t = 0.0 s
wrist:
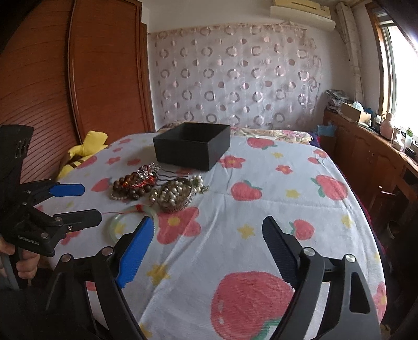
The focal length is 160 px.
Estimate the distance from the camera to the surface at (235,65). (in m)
1.68
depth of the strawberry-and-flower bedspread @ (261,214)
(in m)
0.20
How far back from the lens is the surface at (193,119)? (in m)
2.22
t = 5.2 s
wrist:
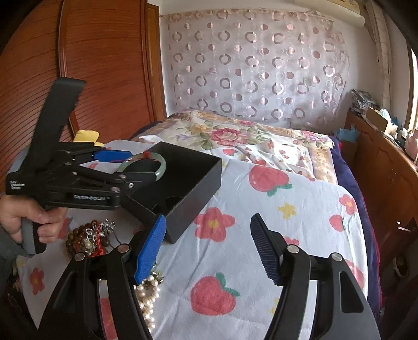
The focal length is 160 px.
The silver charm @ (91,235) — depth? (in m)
0.16
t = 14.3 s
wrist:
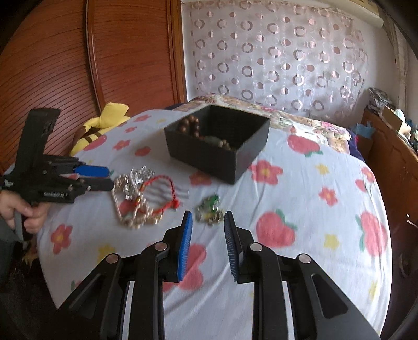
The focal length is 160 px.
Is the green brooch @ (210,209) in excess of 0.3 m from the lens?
no
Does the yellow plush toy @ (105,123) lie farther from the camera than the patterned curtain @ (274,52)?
no
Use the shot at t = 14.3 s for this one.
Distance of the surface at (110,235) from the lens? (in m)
0.16
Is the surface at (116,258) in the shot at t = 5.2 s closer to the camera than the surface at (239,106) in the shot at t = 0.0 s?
yes
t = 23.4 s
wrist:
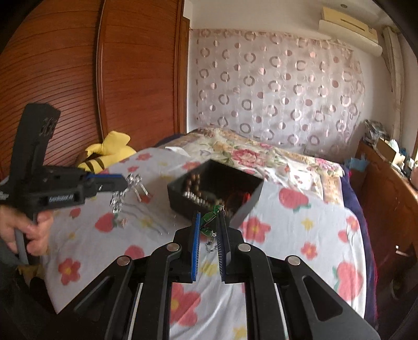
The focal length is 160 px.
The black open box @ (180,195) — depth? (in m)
0.25
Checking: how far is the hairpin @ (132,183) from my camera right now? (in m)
0.20
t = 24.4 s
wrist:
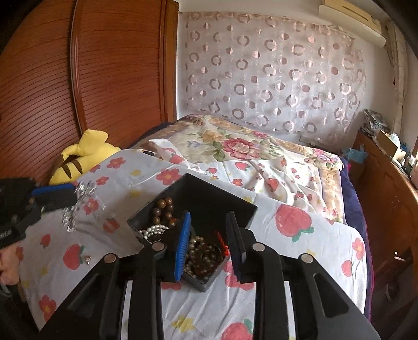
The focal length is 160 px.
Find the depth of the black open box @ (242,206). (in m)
0.22
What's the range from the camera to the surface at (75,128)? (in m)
0.61
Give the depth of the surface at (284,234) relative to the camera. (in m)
0.24
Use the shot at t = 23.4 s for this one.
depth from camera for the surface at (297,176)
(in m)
0.93
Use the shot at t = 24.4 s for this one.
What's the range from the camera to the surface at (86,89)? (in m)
0.56
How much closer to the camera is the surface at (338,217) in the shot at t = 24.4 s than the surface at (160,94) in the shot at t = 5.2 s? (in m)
1.42
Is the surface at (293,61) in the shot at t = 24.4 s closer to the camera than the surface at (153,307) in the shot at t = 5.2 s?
no
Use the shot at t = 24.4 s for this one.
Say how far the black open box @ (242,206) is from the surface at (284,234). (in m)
0.10
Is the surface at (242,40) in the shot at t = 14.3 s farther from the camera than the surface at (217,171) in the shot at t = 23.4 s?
yes
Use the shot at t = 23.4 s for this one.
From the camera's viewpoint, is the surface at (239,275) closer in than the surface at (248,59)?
yes
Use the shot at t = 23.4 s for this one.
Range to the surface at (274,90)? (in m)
1.64
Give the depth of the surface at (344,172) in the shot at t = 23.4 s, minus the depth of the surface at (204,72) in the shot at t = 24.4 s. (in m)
-0.80
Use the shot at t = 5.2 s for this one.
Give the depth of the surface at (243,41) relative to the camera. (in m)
1.34
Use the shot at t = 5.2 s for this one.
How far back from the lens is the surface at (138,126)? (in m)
1.17
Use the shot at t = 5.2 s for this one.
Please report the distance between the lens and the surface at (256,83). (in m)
1.62
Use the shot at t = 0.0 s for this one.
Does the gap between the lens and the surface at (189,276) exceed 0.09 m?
yes
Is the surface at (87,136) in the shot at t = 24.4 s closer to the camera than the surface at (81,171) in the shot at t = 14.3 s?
no
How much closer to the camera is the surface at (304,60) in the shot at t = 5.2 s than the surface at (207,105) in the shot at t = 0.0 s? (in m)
0.88
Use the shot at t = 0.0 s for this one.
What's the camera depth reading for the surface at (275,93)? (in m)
1.75
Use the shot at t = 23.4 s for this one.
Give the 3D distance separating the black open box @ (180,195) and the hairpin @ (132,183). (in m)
0.08
